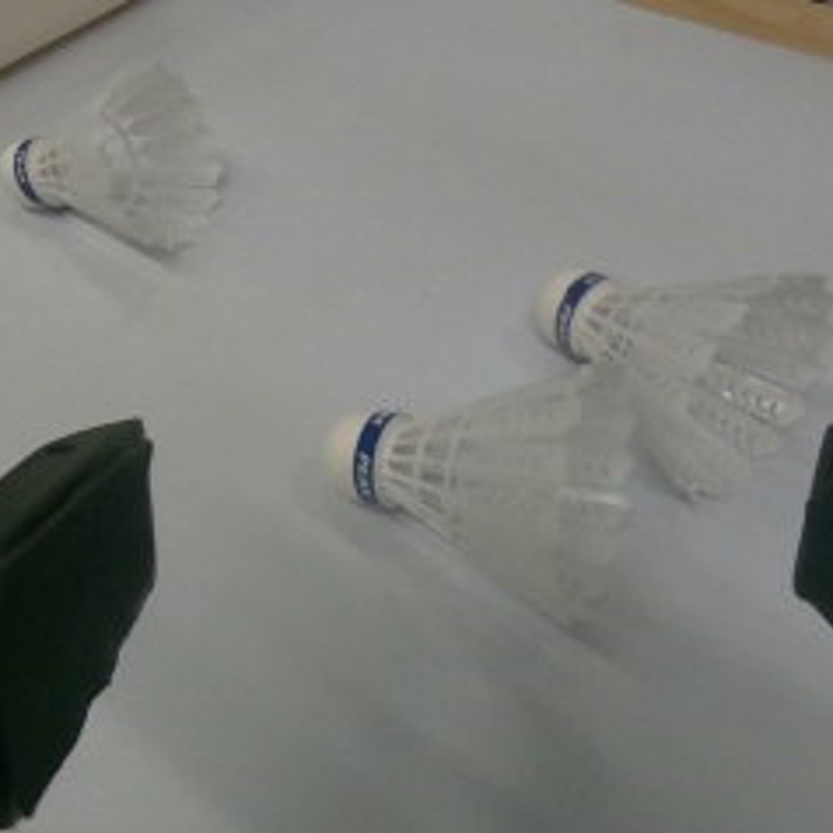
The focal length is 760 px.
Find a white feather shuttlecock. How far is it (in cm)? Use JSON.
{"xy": [715, 341], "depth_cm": 17.6}
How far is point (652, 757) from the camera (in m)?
0.175
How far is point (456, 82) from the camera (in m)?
0.348
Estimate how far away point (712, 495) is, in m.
0.213
